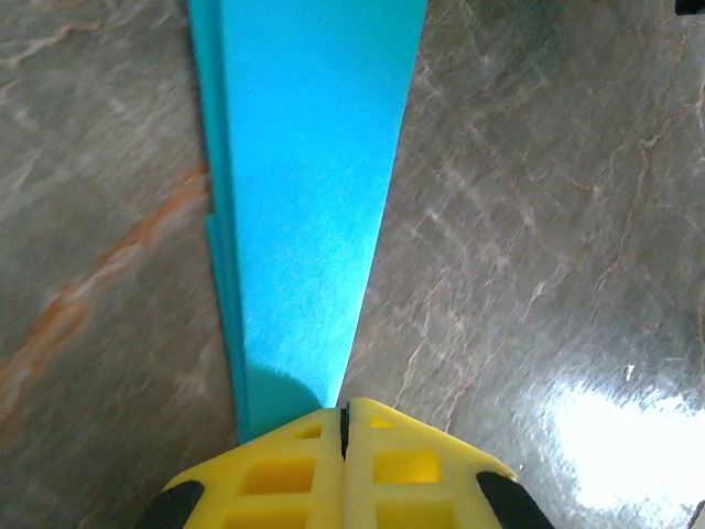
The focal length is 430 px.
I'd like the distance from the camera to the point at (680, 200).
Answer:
~0.171 metres
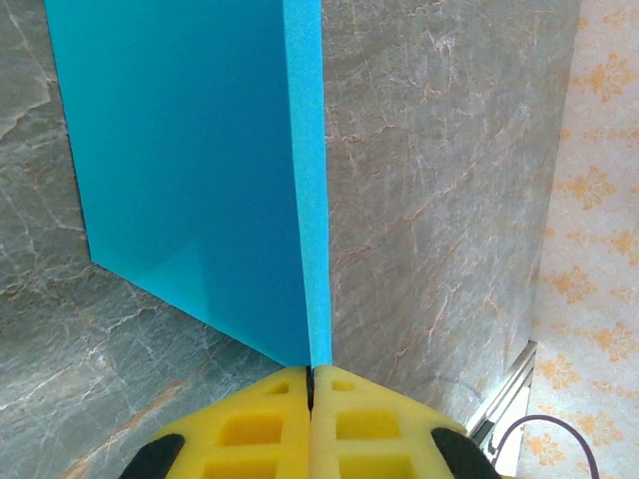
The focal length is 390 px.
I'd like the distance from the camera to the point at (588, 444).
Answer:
~0.596 metres
